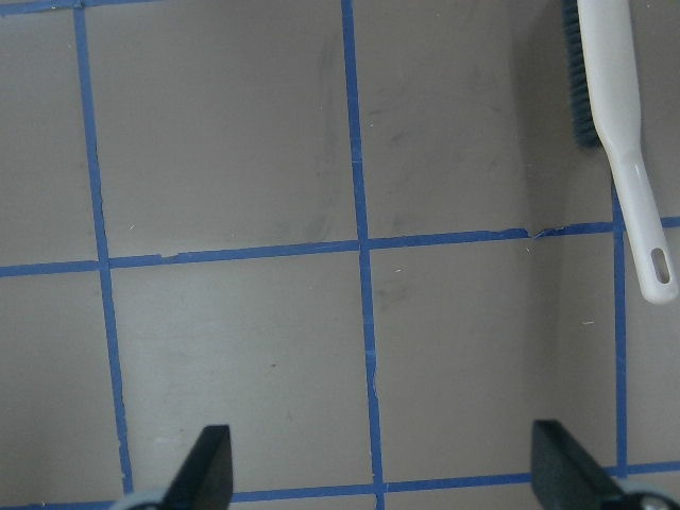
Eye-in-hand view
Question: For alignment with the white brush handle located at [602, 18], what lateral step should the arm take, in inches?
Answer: Right: 7.7 inches.

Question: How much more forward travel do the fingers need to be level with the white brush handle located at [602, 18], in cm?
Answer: Approximately 25.1 centimeters.

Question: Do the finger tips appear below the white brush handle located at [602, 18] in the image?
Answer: Yes.

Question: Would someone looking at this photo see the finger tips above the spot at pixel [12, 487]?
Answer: Yes.

